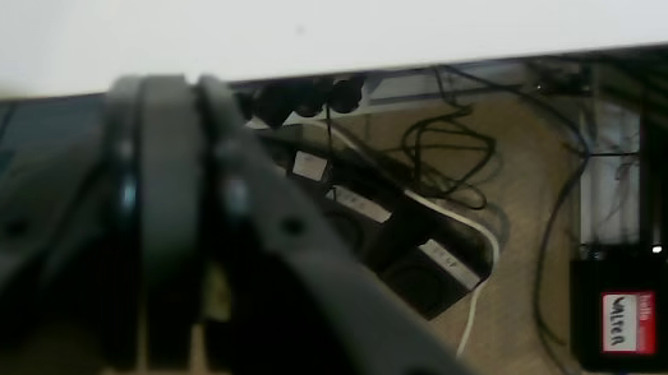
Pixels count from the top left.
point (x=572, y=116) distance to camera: 0.91 m
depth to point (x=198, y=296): 0.10 m
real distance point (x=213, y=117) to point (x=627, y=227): 0.88 m
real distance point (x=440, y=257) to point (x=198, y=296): 0.84 m
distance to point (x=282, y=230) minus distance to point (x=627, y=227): -0.83 m
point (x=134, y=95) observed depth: 0.11 m
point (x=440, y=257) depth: 0.92 m
